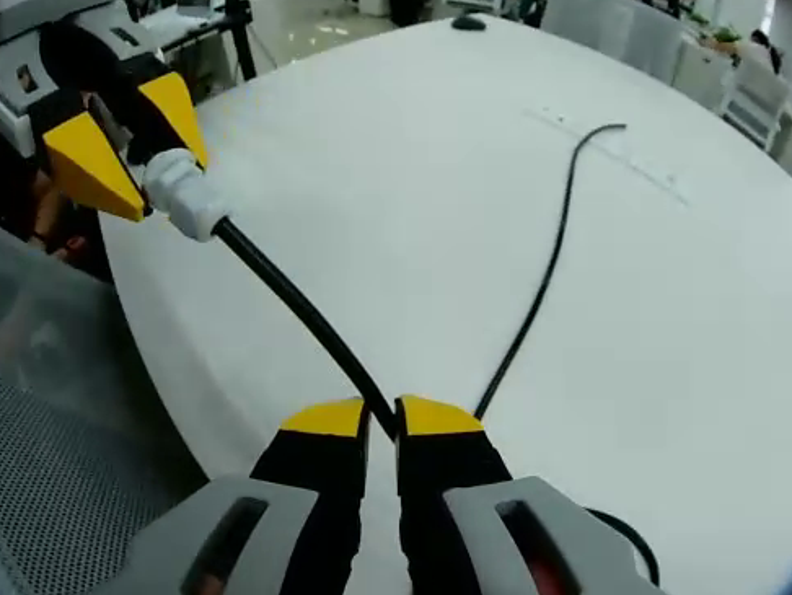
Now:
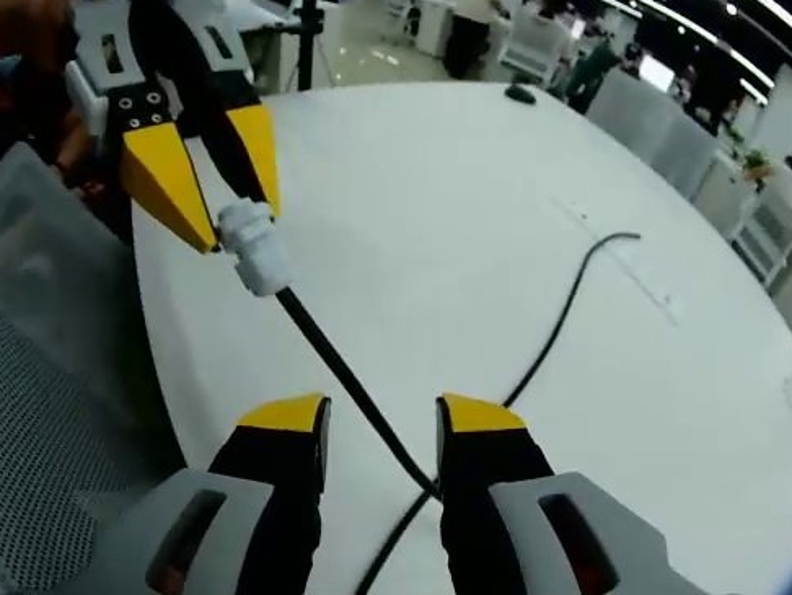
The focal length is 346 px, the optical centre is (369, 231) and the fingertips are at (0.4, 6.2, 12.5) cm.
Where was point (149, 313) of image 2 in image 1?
[138, 334]
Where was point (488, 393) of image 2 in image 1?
[499, 323]
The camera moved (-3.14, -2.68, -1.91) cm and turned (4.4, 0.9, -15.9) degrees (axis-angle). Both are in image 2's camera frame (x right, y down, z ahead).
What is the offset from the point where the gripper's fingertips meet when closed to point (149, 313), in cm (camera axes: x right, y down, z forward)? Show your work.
Match in image 1: (138, 334)
Lens distortion: too large to triangulate
Estimated depth ~ 26.2 cm
Right of the camera ~ -20.0 cm
Down from the camera ~ 7.5 cm
Offset = (right, down, depth) - fingertips = (-20.0, 7.5, 26.2) - (0.4, 6.2, 12.5) = (-20.4, 1.3, 13.7) cm
Is that point where the fingertips would close? no
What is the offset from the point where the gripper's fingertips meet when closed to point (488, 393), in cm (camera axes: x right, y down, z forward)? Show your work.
Match in image 1: (499, 323)
Lens distortion: too large to triangulate
Estimated depth ~ 26.5 cm
Right of the camera ~ 10.4 cm
Down from the camera ~ 14.2 cm
Offset = (right, down, depth) - fingertips = (10.4, 14.2, 26.5) - (0.4, 6.2, 12.5) = (10.0, 8.0, 14.0) cm
Is that point where the fingertips would close? no
